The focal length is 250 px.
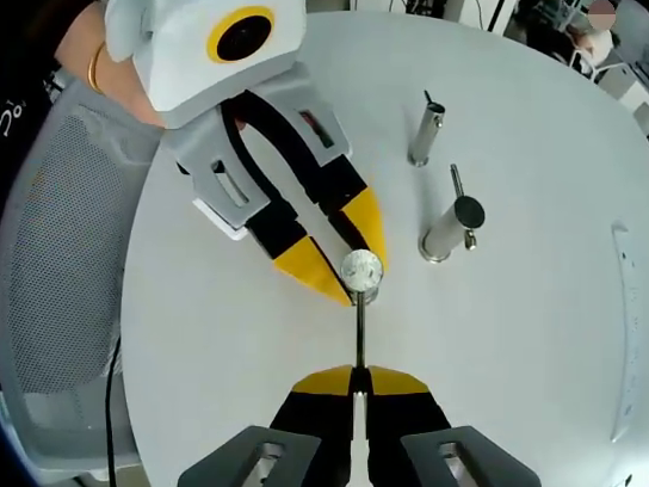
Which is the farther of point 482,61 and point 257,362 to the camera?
point 482,61

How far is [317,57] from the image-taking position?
0.865 ft

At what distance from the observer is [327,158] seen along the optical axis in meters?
0.125

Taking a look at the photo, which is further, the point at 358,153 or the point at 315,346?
the point at 358,153

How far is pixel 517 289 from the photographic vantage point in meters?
0.159

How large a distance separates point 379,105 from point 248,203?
0.616ft

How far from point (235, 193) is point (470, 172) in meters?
0.193

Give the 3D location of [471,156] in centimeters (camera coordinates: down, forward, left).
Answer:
(-8.3, 19.9, -13.5)

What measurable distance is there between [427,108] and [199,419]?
291 millimetres

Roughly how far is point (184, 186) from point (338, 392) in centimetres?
22.6

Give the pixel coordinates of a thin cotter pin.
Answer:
[358,339]

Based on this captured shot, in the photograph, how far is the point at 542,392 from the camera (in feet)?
0.414

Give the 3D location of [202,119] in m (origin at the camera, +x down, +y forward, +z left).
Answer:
(-0.060, 0.103, 0.060)

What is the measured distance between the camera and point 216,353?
0.168 metres

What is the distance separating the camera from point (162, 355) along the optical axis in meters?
0.170

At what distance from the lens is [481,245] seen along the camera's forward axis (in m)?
0.173

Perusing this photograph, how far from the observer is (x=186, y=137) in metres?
0.101

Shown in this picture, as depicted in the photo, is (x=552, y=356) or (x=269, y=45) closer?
(x=269, y=45)
